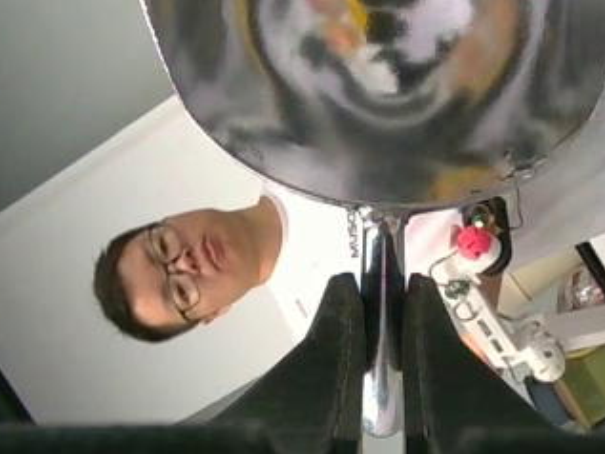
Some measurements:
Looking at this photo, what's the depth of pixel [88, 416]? 9.1 feet
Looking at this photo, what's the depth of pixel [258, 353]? 8.4 feet
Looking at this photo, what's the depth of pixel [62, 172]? 8.5 feet
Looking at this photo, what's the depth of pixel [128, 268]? 3.7 feet
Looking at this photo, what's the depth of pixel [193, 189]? 8.1 feet
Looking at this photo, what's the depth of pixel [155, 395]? 8.9 feet
